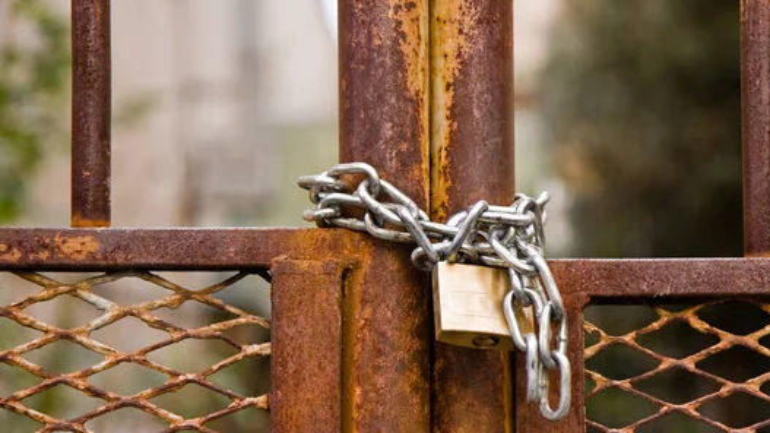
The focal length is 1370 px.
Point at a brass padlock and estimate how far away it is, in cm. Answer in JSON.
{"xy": [474, 306], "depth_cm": 63.1}
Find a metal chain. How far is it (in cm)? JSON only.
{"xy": [465, 247], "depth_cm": 64.1}
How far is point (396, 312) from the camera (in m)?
0.680
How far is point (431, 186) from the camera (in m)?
0.702
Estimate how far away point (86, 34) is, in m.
0.710
